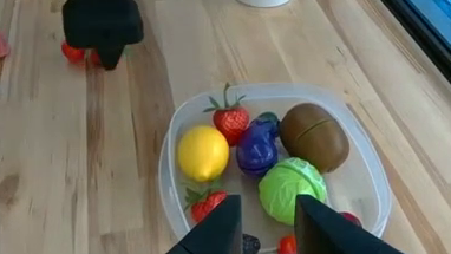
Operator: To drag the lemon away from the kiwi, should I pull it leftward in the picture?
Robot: yes
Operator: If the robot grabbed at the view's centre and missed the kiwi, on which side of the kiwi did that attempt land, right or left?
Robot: left
